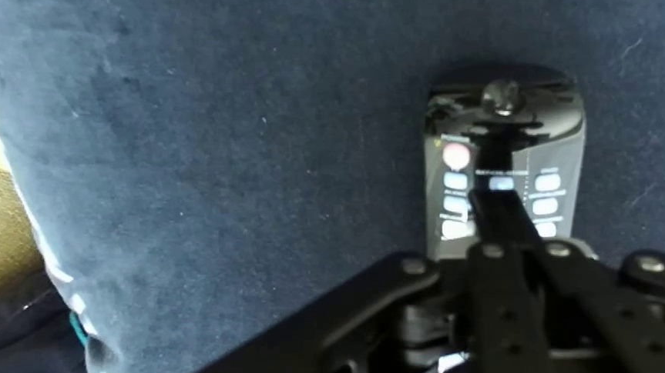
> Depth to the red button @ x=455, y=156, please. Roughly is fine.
Looks like 7in.
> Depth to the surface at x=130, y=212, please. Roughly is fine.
Looks like 9in.
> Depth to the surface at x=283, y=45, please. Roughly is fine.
Looks like 7in.
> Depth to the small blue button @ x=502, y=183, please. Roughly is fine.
Looks like 7in.
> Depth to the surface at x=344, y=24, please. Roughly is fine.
Looks like 7in.
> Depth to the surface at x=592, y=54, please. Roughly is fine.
Looks like 8in.
